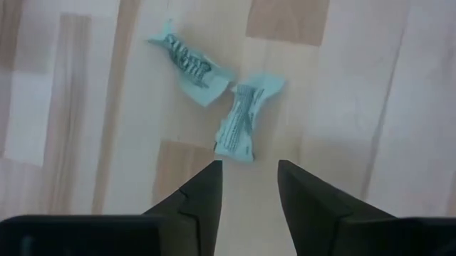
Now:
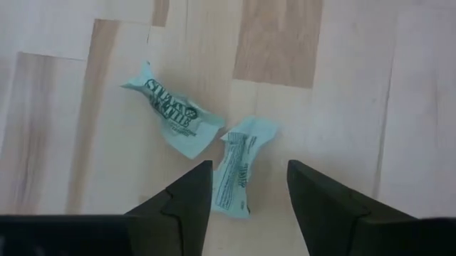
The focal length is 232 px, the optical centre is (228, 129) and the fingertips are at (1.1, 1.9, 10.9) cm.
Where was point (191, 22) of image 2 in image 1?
out of view
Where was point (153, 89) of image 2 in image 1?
[172, 43]
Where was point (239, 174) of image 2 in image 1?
[246, 121]
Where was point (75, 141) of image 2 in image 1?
[108, 91]
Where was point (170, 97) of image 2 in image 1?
[187, 50]
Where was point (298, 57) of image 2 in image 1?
[308, 16]
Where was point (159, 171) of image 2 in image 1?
[177, 117]
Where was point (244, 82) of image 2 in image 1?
[255, 40]
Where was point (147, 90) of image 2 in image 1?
[167, 44]
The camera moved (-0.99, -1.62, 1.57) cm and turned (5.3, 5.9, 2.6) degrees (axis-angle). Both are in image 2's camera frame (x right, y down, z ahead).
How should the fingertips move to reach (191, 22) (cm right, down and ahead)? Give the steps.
In image 1: out of view, so can't triangulate
Estimated depth ~ 13.8 cm
Right of the camera = (x - centre x) * depth / focal length = (191 - 228) * 13.8 / 232 = -2.2 cm
Down from the camera = (y - centre y) * depth / focal length = (22 - 129) * 13.8 / 232 = -6.4 cm
Offset = (right, down, depth) - fingertips = (-2.2, -6.4, 13.8) - (1.1, 1.9, 10.9) = (-3.3, -8.3, 2.9) cm
If I closed now, would that point be between the fingertips? no
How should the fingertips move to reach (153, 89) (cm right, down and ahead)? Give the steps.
In image 1: (172, 43)
Lens distortion: small
Without the rotation = (172, 43) rotated by (-5.3, -5.9, -2.6) degrees = (145, 68)
Disparity in y = 68 - 89 = -21 px
Pixels from centre = 68 - 129 = -61 px
Depth = (focal length * move down - pixels from centre * move ahead) / disparity = (232 * (-1.62) - (-61) * 1.57) / (-21) = (-375.84 - (-95.77)) / (-21) = -280.07 / (-21) = 13.3 cm
Right of the camera = (x - centre x) * depth / focal length = (153 - 228) * 13.3 / 232 = -4.3 cm
Down from the camera = (y - centre y) * depth / focal length = (89 - 129) * 13.3 / 232 = -2.3 cm
Offset = (right, down, depth) - fingertips = (-4.3, -2.3, 13.3) - (1.1, 1.9, 10.9) = (-5.4, -4.2, 2.4) cm
If I closed now, would that point be between the fingertips? no
